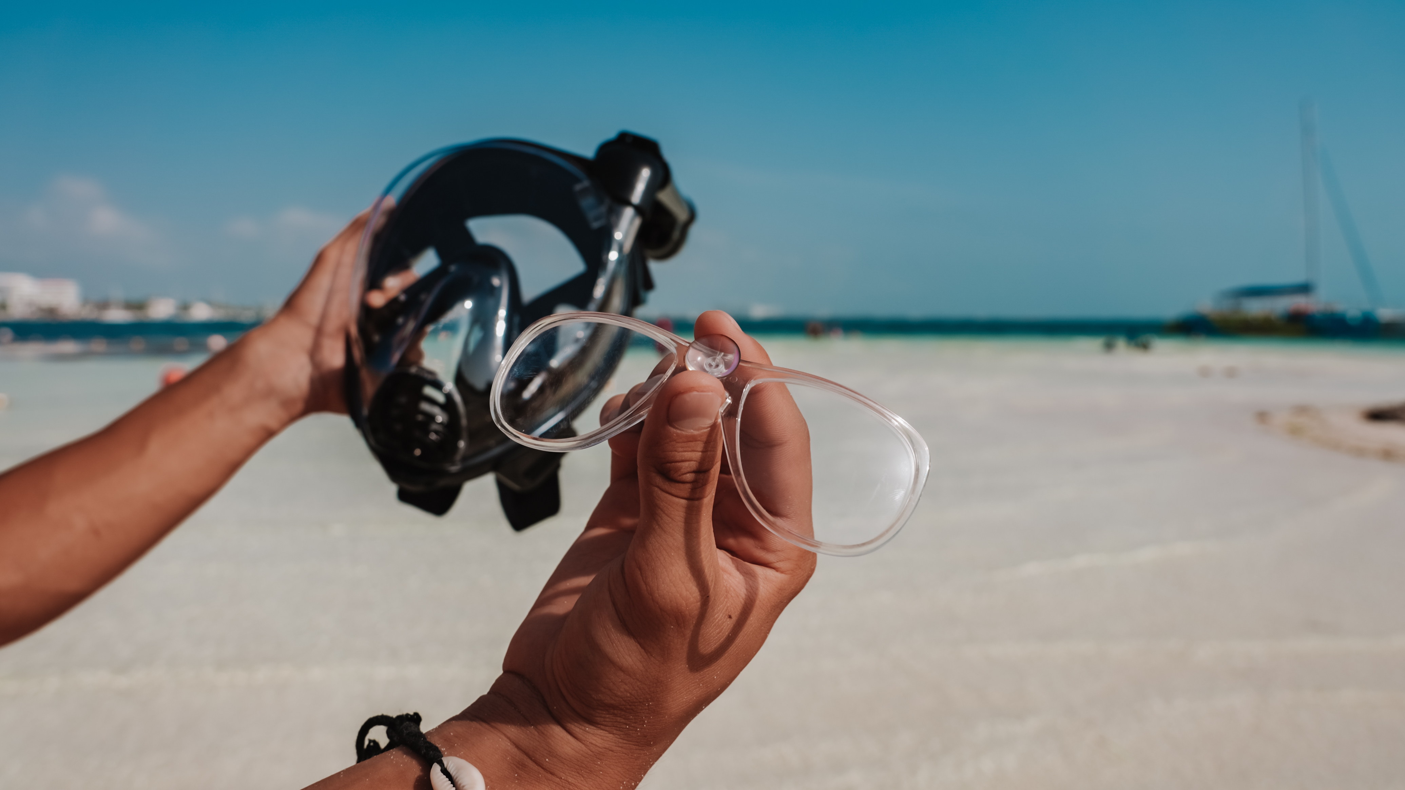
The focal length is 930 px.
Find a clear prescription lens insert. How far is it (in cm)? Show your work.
Pixel: (824, 465)
Endpoints: (739, 404), (901, 523)
Size in pixels = √((901 − 739)² + (523 − 404)²) = 201 px
True size ≈ 5.9 cm
Distance from the camera = focal length × true size / size in pixels = 930 × 5.9 / 201 = 27.3 cm
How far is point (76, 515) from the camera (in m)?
0.321
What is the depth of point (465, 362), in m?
0.334
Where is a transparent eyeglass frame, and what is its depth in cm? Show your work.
Pixel: (729, 416)
Endpoints: (510, 349), (923, 484)
Size in pixels = √((923 − 510)² + (484 − 349)²) = 435 px
True size ≈ 12.7 cm
Distance from the camera = focal length × true size / size in pixels = 930 × 12.7 / 435 = 27.2 cm
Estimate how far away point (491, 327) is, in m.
0.342
